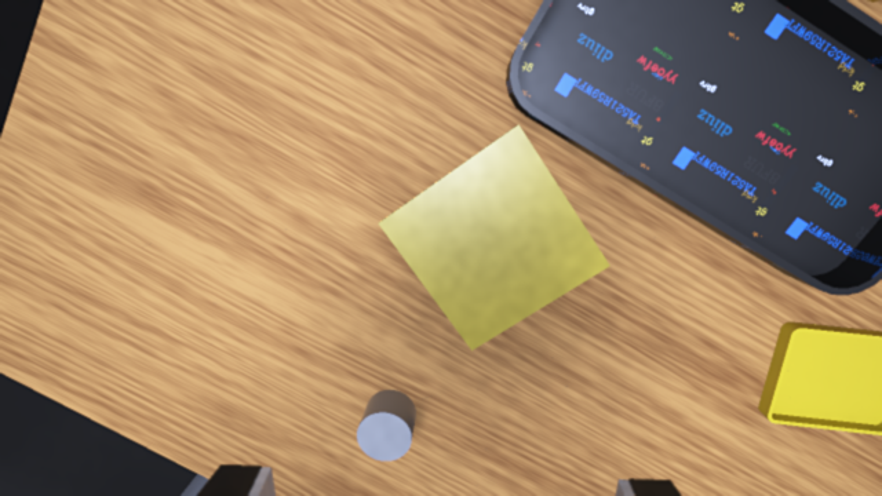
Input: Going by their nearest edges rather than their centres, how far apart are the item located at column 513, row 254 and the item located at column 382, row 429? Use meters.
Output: 0.05m
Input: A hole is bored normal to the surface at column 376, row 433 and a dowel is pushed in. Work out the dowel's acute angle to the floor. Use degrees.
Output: 90°
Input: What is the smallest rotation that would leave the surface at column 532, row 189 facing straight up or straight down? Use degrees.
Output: 0°
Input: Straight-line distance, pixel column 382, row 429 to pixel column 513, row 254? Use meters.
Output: 0.13m
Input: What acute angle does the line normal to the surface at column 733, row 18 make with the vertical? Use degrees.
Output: 0°
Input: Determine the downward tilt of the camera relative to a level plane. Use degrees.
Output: 76°
